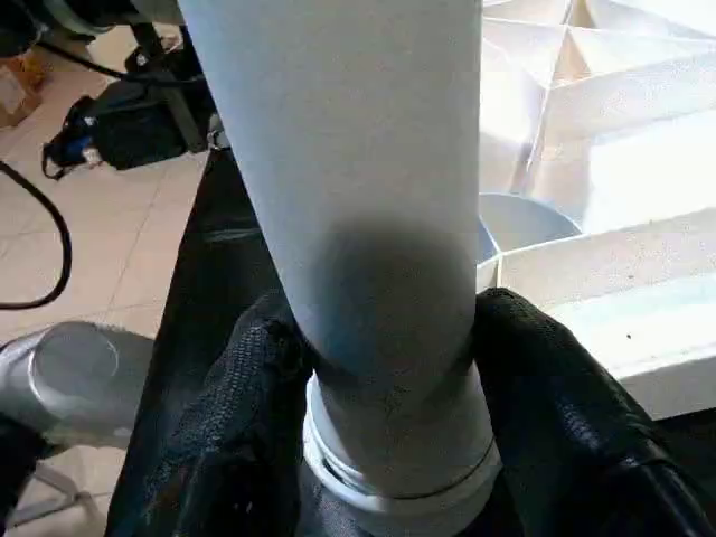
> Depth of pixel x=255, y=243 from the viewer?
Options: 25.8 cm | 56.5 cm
25.8 cm
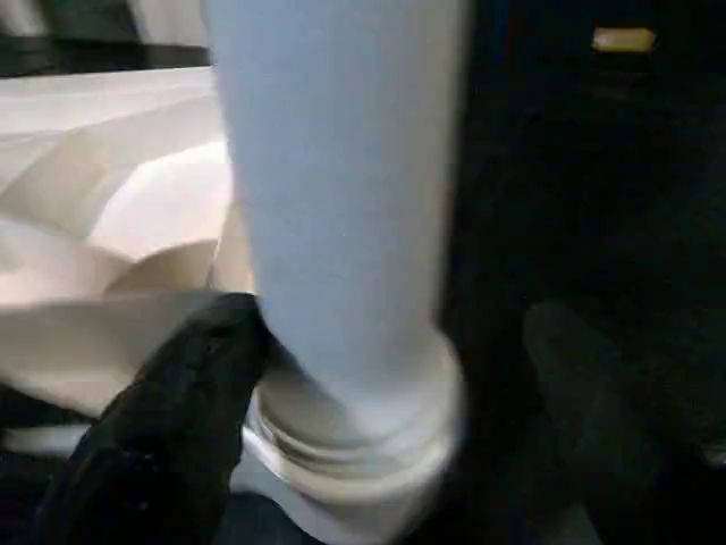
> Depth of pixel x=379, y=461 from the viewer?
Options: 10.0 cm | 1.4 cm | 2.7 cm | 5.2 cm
10.0 cm
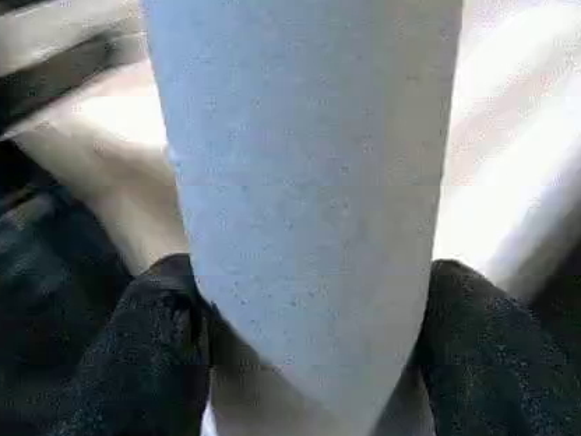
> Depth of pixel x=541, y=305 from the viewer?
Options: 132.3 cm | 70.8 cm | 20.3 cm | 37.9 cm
20.3 cm
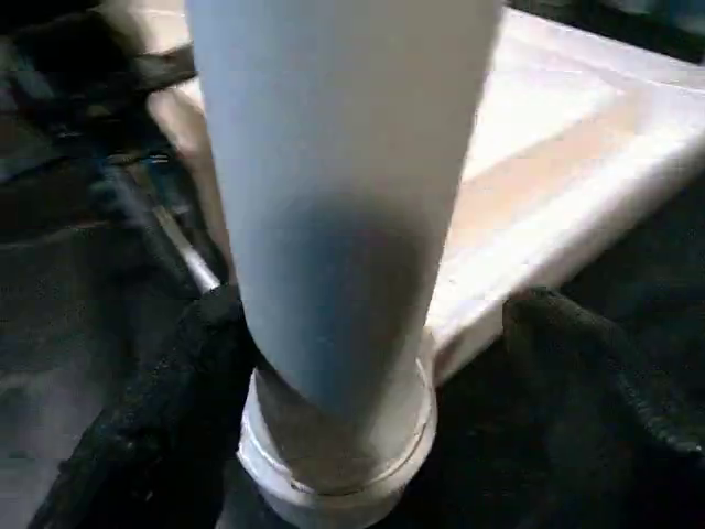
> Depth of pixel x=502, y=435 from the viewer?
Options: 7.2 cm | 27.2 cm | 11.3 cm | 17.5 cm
17.5 cm
